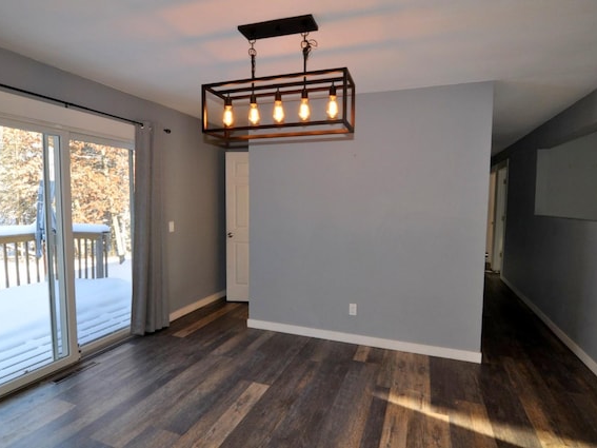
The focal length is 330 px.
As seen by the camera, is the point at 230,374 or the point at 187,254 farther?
the point at 187,254

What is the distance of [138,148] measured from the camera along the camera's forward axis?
3.45 metres

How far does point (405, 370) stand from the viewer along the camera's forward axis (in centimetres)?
296

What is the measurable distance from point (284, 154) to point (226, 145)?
1586 mm

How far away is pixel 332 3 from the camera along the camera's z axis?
71.3 inches

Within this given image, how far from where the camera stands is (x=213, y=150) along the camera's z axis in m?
4.78

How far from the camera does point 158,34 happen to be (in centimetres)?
218

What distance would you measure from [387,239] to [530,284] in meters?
2.86

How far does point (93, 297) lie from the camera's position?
140 inches

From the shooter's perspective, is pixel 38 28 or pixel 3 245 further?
pixel 3 245

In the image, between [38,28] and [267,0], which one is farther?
[38,28]

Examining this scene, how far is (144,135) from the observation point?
3478 millimetres

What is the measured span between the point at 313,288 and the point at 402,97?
215cm

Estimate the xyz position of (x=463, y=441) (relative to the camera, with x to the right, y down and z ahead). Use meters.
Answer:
(1.04, 1.36, 2.10)

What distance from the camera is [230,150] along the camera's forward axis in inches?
190

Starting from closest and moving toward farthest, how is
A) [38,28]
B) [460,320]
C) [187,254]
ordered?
[38,28] → [460,320] → [187,254]

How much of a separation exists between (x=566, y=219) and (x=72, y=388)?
4987mm

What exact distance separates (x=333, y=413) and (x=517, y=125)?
4.37 m

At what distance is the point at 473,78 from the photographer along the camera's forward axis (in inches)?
114

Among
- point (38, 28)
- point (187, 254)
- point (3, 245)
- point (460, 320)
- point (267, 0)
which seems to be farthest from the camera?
point (187, 254)

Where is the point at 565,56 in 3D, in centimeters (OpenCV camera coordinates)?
(193, -121, 242)

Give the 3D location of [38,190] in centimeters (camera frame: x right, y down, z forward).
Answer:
(-217, -28, 278)

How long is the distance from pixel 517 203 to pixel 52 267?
20.6 ft
